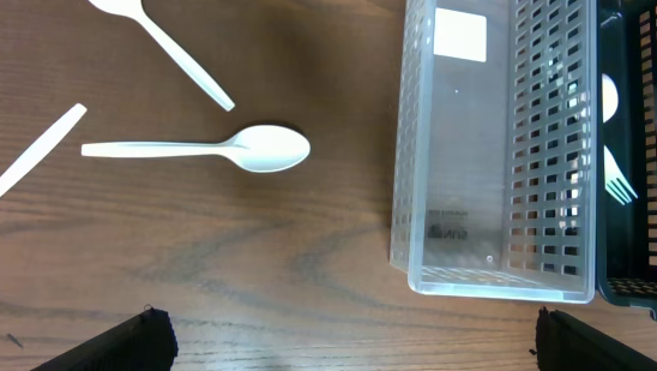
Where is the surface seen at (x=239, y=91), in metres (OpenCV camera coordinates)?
(-0.071, -0.075, 0.319)

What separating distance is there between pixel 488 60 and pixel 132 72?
0.304 metres

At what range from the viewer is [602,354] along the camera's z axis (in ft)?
0.216

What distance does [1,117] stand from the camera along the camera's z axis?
293mm

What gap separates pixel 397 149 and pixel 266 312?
16.8 cm

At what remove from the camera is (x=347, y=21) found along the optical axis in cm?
34.1

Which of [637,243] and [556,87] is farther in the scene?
[637,243]

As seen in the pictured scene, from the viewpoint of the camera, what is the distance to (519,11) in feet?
1.155

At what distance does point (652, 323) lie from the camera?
13.55 inches

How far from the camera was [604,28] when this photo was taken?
1.222 feet

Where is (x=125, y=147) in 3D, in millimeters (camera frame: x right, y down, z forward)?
(-152, -29, 302)

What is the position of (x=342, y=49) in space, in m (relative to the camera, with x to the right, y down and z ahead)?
(0.012, -0.116, 0.336)

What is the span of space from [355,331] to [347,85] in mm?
203

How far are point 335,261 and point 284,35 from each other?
0.629 ft

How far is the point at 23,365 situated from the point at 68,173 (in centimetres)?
13.5

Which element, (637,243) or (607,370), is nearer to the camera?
(607,370)

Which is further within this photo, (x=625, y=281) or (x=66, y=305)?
(x=625, y=281)

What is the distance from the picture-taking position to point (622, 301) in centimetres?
24.3

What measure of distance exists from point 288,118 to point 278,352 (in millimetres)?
184

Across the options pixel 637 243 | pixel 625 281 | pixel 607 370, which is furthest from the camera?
pixel 637 243

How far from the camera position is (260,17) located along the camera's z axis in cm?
33.0

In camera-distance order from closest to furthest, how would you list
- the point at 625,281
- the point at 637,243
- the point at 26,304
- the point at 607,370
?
the point at 607,370, the point at 26,304, the point at 625,281, the point at 637,243

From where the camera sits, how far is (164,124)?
0.308m
